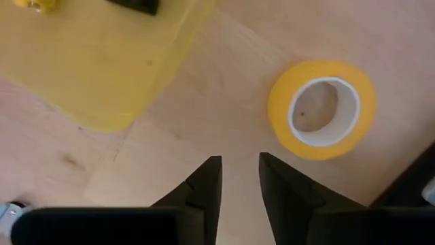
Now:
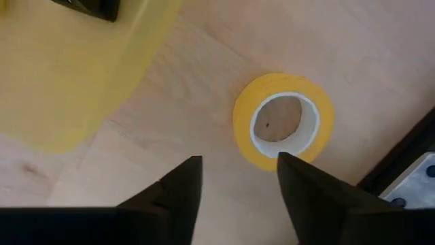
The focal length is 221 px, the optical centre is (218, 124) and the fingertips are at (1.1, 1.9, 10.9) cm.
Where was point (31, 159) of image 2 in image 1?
[71, 150]
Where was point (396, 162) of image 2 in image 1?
out of view
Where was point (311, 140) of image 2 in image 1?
[351, 128]
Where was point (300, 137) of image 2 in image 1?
[336, 126]
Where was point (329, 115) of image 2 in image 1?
[370, 101]
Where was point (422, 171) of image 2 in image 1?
out of view
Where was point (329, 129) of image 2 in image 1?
[371, 116]
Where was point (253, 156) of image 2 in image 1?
[293, 146]
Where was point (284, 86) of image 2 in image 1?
[323, 71]
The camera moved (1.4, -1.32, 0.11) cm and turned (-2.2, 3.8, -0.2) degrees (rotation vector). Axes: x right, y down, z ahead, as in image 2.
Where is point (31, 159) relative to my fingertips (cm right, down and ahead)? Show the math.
Same point in image 1: (71, 150)
Lens distortion: small
Without the rotation = (71, 150) rotated by (2.2, -3.8, 0.2) degrees = (49, 142)
Parallax in x = 49 - 31 = 18 px
Pixels from centre = 49 - 218 = -169 px
Depth = (focal length * move right - pixels from centre * move ahead) / parallax = (221 * 1.4 - (-169) * 0.11) / 18 = (309.4 - (-18.59)) / 18 = 327.99 / 18 = 18.2 cm
Right of the camera ≈ -15.6 cm
Down from the camera ≈ 2.9 cm
Offset = (right, down, depth) - fingertips = (-15.6, 2.9, 18.2) - (1.1, 1.9, 10.9) = (-16.7, 1.0, 7.3) cm
Is that point where the fingertips would close? no
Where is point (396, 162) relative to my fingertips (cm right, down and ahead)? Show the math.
Same point in image 1: out of view, so can't triangulate
Depth by eye ≈ 15.6 cm
Right of the camera = (x - centre x) * depth / focal length = (396 - 218) * 15.6 / 221 = 12.6 cm
Down from the camera = (y - centre y) * depth / focal length = (162 - 124) * 15.6 / 221 = 2.7 cm
Offset = (right, down, depth) - fingertips = (12.6, 2.7, 15.6) - (1.1, 1.9, 10.9) = (11.5, 0.8, 4.7) cm
Is that point where the fingertips would close? no
